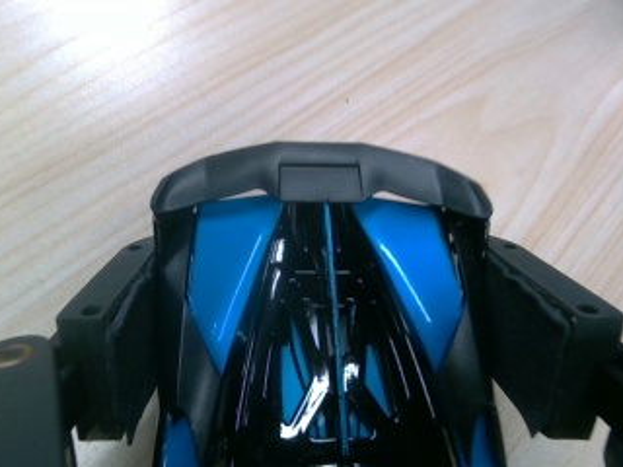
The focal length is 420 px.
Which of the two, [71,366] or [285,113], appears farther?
[285,113]

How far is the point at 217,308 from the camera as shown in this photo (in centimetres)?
7.2

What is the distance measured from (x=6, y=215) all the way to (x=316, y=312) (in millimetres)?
92

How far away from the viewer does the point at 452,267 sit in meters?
0.08

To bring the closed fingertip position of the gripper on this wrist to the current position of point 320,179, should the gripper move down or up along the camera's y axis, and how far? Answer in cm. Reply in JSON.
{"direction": "up", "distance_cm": 1.7}

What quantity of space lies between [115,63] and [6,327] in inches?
3.54

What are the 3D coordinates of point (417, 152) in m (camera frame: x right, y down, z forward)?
(0.033, -0.025, 0.136)

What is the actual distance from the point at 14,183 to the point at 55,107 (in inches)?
1.13

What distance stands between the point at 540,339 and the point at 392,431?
0.03m

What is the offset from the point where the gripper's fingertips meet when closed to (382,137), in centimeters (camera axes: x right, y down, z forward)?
(2.3, -3.8, 2.3)

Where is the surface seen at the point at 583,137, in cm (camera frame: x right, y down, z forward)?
(9.0, -3.2, 14.8)

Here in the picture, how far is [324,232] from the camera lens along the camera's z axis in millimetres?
75

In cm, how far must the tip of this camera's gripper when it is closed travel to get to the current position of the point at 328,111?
5.4

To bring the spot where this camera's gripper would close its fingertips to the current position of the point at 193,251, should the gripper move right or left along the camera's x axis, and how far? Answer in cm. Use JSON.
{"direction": "left", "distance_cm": 2.1}

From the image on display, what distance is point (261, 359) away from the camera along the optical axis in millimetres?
72

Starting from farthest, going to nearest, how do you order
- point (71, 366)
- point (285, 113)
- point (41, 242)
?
1. point (285, 113)
2. point (41, 242)
3. point (71, 366)

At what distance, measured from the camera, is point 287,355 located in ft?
0.24

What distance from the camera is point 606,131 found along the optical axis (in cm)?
15.1

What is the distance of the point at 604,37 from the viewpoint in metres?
0.17

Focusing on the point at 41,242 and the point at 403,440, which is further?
the point at 41,242

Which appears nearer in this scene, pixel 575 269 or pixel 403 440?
pixel 403 440

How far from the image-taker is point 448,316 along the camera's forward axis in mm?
74

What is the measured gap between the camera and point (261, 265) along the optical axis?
74mm

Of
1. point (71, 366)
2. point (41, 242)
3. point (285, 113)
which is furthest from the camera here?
point (285, 113)

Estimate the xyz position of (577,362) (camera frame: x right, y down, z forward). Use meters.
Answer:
(0.039, 0.019, 0.066)

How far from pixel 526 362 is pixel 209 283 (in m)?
0.06

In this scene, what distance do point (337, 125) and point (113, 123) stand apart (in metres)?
0.07
